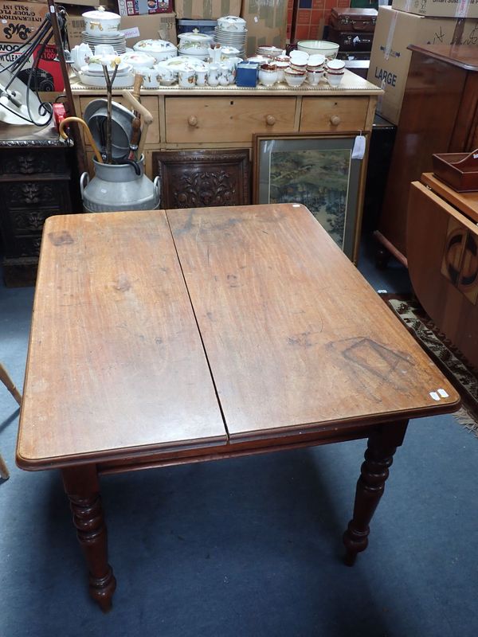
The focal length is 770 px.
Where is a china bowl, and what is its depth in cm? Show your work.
Location: (319, 48)
Endpoints: (297, 44), (338, 51)
Size in the image = sqrt((338 - 297)**2 + (51 - 44)**2) = 42 px
True size ~ 20.7 cm
Distance = focal length * true size / size in the image = 770 * 20.7 / 42 = 379.5 cm
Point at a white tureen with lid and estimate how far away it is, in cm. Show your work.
Location: (157, 48)
Endpoints: (135, 44), (177, 52)
Size in the image = sqrt((177 - 135)**2 + (52 - 44)**2) = 43 px
True size ~ 20.4 cm
Distance = focal length * true size / size in the image = 770 * 20.4 / 43 = 365.3 cm
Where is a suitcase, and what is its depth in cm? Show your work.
Location: (353, 19)
Endpoints: (330, 19), (376, 20)
Size in the image = sqrt((376 - 330)**2 + (20 - 19)**2) = 46 px
True size ~ 29.5 cm
Distance = focal length * true size / size in the image = 770 * 29.5 / 46 = 493.8 cm
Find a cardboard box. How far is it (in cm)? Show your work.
Location: (129, 28)
Endpoints: (66, 28), (175, 28)
Size in the image = 175 - 66 = 109 px
True size ~ 54.4 cm
Distance = focal length * true size / size in the image = 770 * 54.4 / 109 = 384.3 cm
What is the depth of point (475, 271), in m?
2.98
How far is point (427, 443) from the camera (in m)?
3.04
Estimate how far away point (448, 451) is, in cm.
301.3
